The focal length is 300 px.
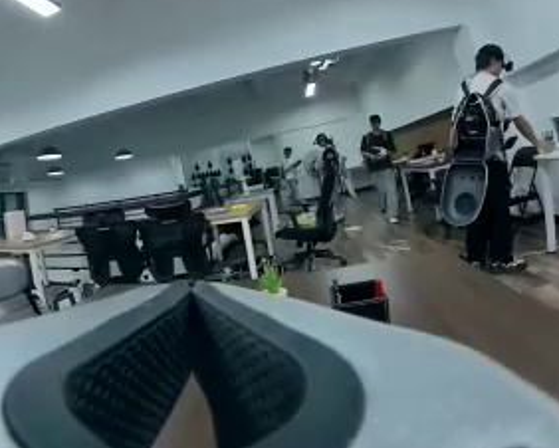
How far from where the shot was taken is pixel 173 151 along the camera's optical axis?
4.337m

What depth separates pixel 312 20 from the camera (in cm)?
269.9

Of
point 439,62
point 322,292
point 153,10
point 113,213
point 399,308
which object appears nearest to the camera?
point 399,308

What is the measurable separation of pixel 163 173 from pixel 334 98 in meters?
3.246

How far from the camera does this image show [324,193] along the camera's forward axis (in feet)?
10.246

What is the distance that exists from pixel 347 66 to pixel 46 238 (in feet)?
17.525

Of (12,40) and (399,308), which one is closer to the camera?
(399,308)

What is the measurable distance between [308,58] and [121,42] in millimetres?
2236

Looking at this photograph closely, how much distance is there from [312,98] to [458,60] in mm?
2621

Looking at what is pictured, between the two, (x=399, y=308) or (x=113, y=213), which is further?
(x=113, y=213)

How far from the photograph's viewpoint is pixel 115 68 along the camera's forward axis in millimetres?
2822

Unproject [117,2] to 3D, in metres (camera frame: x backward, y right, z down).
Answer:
(-2.597, -1.890, -2.672)

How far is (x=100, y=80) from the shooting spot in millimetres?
2852

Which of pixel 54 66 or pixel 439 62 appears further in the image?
pixel 439 62

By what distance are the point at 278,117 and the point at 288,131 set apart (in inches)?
11.90

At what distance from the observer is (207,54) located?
2.795 meters

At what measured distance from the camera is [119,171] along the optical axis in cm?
421.6

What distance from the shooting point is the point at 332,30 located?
2718 mm

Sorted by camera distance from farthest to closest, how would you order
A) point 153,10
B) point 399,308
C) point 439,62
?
point 439,62, point 153,10, point 399,308

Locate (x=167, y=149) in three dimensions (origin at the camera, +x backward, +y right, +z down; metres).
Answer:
(-4.304, -1.715, -1.114)

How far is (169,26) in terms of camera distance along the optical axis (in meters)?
2.710

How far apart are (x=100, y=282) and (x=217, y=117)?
10.910 ft

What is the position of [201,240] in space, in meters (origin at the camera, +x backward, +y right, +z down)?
(-2.348, -0.604, 0.148)
